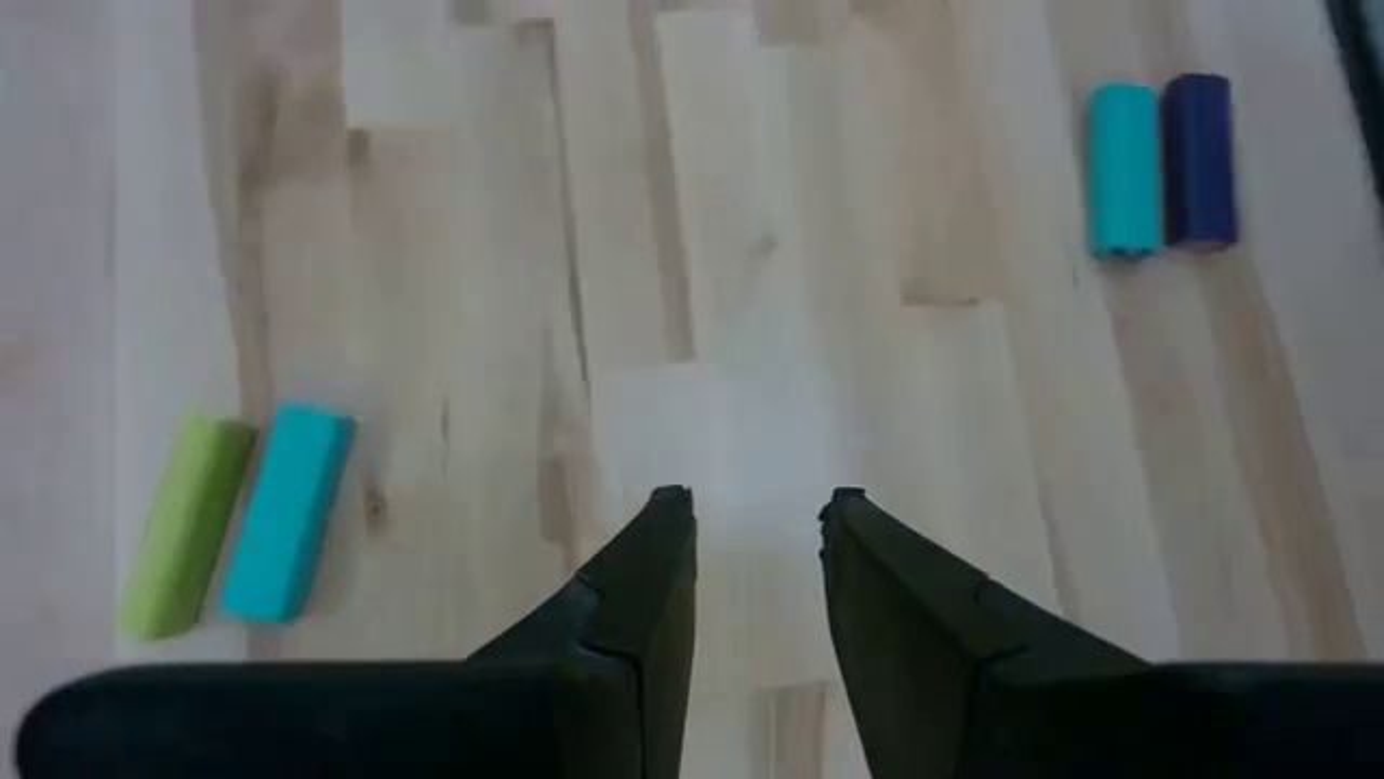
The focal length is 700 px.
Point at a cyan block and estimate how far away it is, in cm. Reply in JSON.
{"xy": [284, 513], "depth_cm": 24.4}
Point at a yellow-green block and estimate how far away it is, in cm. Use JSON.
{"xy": [187, 522], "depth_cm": 24.1}
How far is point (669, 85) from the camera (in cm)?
29.8
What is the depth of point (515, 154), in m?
0.288
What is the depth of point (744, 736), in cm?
25.8
